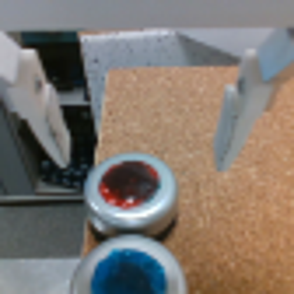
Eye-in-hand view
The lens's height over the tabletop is 241 millimetres.
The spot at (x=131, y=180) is 39 millimetres above the tabletop.
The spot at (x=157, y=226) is 24 millimetres above the tabletop.
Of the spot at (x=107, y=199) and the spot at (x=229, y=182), the spot at (x=107, y=199) is higher.
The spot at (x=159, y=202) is 36 millimetres above the tabletop.
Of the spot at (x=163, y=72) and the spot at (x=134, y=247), the spot at (x=134, y=247) is higher.
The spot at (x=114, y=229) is 28 millimetres above the tabletop.
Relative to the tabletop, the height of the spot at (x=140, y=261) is 45 millimetres.
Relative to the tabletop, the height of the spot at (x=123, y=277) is 44 millimetres.
